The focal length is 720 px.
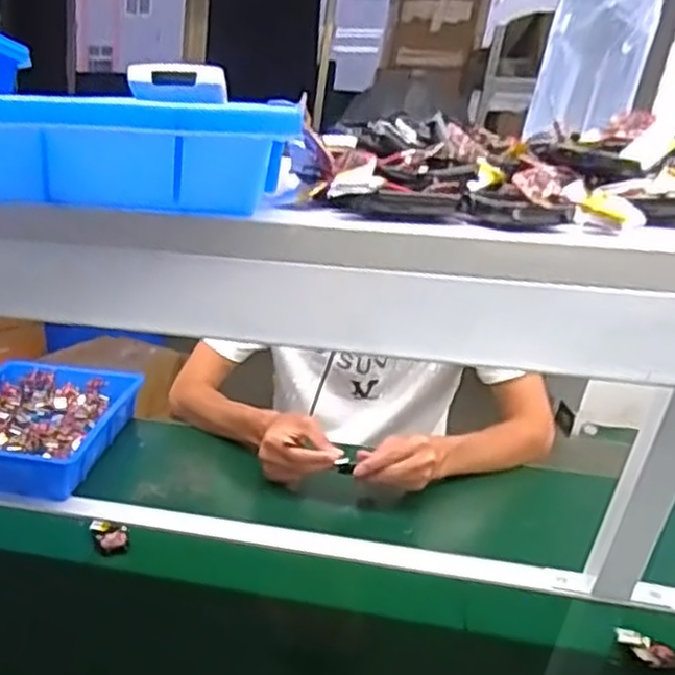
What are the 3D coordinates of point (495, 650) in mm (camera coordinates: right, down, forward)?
(265, 544, 1262)

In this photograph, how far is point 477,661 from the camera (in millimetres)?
1252

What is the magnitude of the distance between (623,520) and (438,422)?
49.1cm

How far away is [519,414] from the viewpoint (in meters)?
1.13

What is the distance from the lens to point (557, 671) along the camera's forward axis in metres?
0.88

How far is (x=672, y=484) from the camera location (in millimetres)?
786

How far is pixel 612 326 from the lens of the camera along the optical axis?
0.35 m

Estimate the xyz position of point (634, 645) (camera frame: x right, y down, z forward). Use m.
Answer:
(0.276, 0.302, 0.737)

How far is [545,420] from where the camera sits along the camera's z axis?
1.14 m

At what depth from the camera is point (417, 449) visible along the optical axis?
0.94 meters

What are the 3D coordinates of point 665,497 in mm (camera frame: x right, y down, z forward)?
(305, 168, 790)

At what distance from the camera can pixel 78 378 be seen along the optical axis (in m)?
1.12

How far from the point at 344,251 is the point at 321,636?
1048 millimetres

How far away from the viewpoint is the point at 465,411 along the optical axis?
1289 millimetres

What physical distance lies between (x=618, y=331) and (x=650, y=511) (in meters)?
0.51

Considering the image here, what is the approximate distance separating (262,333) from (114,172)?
0.333 feet
